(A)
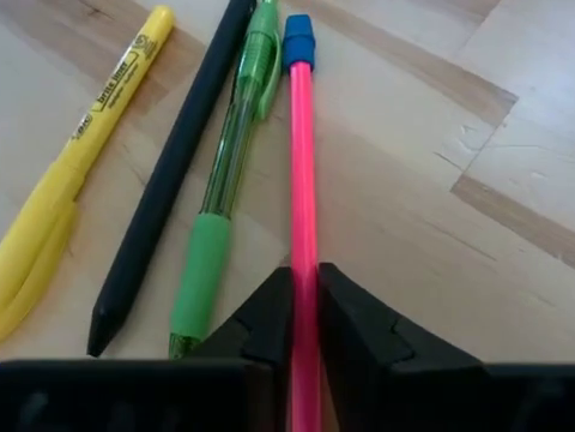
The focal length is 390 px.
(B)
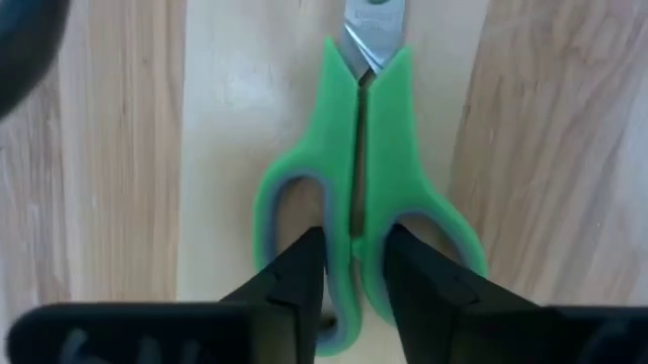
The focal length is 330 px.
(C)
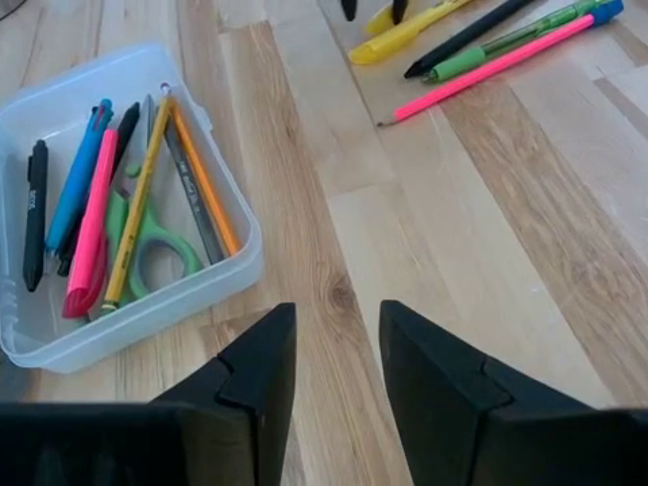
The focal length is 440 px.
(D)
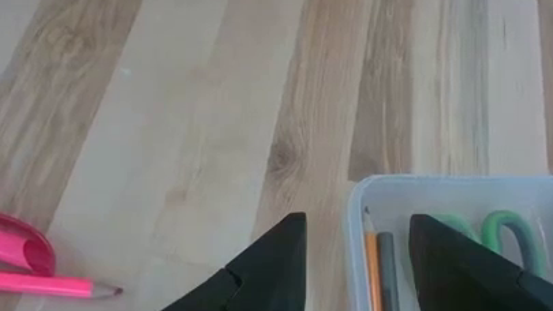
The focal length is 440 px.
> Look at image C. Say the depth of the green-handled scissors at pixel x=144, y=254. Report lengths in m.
Around 0.241 meters
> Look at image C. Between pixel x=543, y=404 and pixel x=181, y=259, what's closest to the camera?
Pixel x=543, y=404
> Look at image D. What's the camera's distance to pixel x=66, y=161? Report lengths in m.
Around 0.215 meters
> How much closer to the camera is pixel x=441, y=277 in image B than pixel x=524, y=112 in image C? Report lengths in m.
0.203 meters
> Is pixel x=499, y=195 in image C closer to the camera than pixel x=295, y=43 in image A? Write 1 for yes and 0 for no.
0
